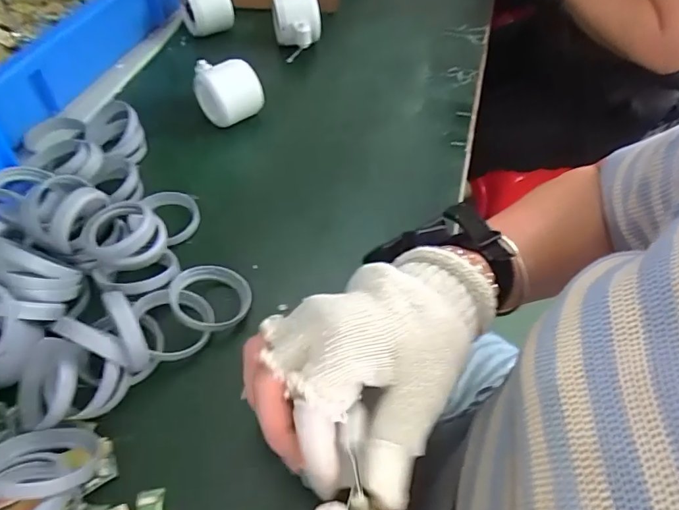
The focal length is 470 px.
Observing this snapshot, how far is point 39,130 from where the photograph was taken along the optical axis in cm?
49.2

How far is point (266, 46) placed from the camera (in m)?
0.67

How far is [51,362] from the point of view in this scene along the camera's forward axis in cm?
32.3

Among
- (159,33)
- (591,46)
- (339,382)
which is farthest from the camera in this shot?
(591,46)

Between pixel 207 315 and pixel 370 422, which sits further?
pixel 207 315

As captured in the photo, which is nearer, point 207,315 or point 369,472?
point 369,472

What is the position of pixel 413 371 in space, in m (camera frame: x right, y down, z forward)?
(0.036, 0.058, 0.230)

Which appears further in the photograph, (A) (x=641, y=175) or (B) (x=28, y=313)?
(B) (x=28, y=313)

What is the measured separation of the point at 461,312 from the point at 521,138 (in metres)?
0.67

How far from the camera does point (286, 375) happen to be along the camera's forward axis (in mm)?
231

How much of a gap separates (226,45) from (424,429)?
0.58 meters

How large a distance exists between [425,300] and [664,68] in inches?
27.53

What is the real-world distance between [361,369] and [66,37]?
0.47m

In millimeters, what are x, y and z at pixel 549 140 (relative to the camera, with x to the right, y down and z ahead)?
(378, -205, 839)

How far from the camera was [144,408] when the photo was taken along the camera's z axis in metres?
0.33

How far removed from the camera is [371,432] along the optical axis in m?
0.23

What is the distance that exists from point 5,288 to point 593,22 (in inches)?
32.84

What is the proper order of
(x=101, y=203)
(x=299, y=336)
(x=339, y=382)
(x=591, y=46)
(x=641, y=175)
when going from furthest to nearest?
1. (x=591, y=46)
2. (x=101, y=203)
3. (x=641, y=175)
4. (x=299, y=336)
5. (x=339, y=382)

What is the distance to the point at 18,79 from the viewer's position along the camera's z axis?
455 mm

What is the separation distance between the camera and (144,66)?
597 millimetres

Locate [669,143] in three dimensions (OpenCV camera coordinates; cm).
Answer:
(20.5, -6.9, 28.8)

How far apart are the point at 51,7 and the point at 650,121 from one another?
1.00 metres

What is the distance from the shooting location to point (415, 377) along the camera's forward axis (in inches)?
9.06
